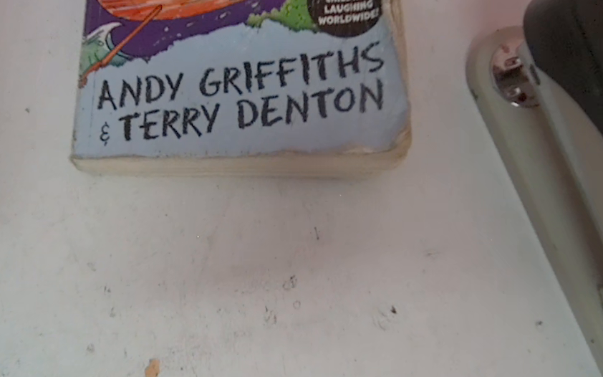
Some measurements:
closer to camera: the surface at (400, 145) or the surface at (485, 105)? The surface at (400, 145).
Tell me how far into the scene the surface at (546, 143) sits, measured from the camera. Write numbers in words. Twenty centimetres.
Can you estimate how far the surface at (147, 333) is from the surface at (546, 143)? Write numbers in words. Seventeen centimetres.
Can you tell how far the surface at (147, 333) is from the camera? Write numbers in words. Nineteen centimetres.
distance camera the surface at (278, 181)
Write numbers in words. Twenty centimetres.
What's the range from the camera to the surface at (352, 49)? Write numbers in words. Nineteen centimetres.
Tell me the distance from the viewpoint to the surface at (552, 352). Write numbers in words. Twenty centimetres.
